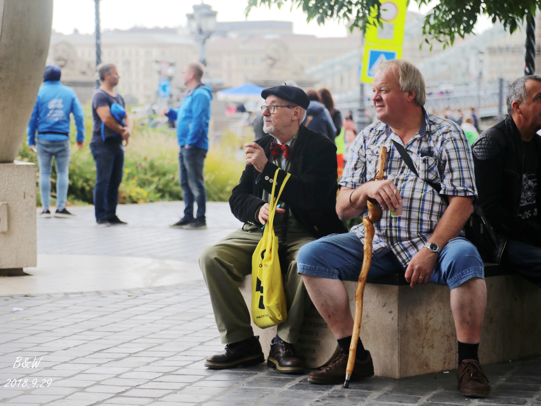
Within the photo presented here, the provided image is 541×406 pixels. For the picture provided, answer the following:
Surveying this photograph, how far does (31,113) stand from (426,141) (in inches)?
245

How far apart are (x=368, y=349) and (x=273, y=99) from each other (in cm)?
155

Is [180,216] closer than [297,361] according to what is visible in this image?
No

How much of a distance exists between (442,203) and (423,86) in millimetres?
631

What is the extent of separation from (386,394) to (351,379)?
0.40 meters

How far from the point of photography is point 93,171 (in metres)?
25.5

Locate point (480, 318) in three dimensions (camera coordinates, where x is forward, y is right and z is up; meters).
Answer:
(6.78, 0.98, -0.54)

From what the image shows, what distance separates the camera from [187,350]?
8359mm

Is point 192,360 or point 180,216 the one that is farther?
point 180,216

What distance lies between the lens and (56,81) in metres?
20.3

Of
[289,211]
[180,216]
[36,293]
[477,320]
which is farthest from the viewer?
[180,216]

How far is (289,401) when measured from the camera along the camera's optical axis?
257 inches

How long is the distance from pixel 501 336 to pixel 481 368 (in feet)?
3.43

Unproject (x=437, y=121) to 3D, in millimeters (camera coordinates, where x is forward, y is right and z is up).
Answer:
(7352, 847, 415)

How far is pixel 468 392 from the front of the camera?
6.60 m

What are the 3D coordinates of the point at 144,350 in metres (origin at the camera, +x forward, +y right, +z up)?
(8.31, -0.72, -0.84)

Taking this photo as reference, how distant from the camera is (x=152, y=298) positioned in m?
11.2

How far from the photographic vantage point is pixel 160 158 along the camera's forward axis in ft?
94.6

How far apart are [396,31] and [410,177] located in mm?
10193

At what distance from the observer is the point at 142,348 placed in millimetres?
8401

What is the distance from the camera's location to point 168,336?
29.4 ft

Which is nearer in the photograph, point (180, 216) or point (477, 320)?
point (477, 320)

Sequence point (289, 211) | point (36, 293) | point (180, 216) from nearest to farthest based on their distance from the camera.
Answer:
point (289, 211) → point (36, 293) → point (180, 216)
